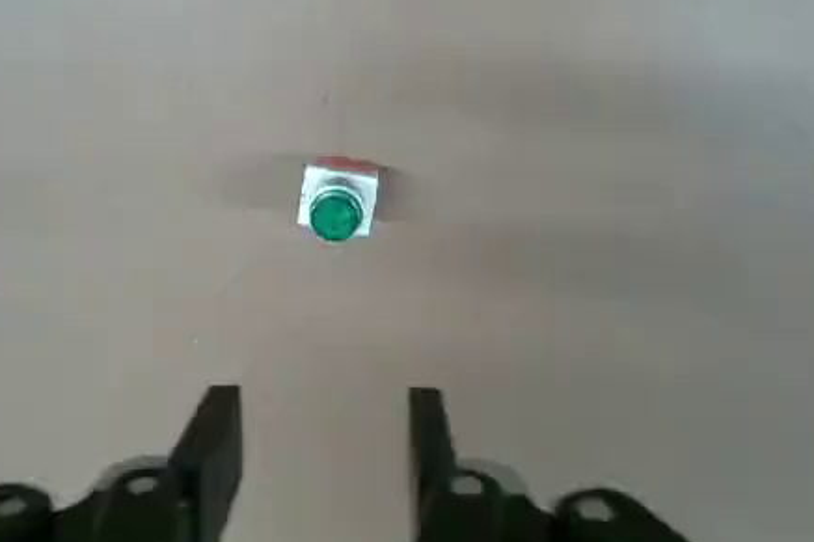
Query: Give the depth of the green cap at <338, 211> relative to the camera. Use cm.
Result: approx. 33.3 cm
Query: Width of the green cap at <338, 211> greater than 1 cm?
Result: yes
